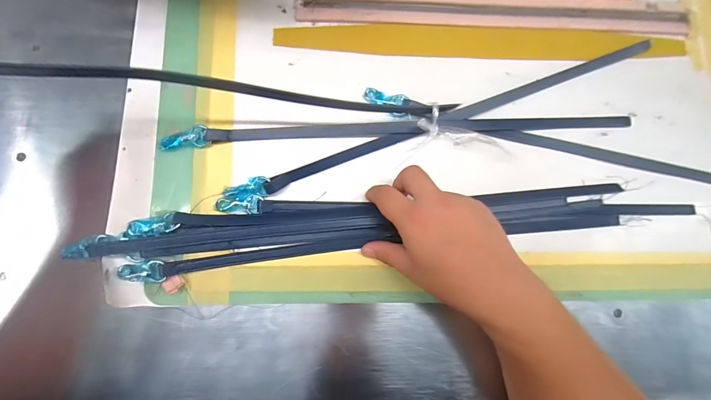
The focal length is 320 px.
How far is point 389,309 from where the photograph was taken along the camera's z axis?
0.336 metres

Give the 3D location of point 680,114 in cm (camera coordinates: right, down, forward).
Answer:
(38.1, -10.0, 37.6)

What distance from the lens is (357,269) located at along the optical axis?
1.107 feet

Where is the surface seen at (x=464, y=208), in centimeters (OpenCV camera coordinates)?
(9.2, 0.7, 27.1)

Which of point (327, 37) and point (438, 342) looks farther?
point (327, 37)

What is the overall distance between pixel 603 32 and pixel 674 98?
11.4 cm

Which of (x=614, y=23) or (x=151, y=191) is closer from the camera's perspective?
(x=151, y=191)

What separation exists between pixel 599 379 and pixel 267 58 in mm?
433

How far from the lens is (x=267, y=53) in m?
0.359

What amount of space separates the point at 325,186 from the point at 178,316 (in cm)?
19.7

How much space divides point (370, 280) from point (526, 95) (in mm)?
273

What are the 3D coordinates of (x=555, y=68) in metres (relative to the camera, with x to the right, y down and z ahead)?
(0.229, -0.151, 0.367)

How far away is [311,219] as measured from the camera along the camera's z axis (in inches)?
12.98

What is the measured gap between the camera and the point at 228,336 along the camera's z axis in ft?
1.053

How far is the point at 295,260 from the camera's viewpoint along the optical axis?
33.5 cm

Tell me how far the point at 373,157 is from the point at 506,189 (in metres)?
0.151

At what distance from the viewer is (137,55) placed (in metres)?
0.353

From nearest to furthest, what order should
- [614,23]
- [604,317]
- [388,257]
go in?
[388,257] → [604,317] → [614,23]

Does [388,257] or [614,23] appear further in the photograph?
[614,23]

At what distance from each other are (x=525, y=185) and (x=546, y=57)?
0.508 ft

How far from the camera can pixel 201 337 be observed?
32.0cm

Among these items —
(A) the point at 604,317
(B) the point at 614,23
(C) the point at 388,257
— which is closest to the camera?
(C) the point at 388,257

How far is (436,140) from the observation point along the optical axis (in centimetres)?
35.0
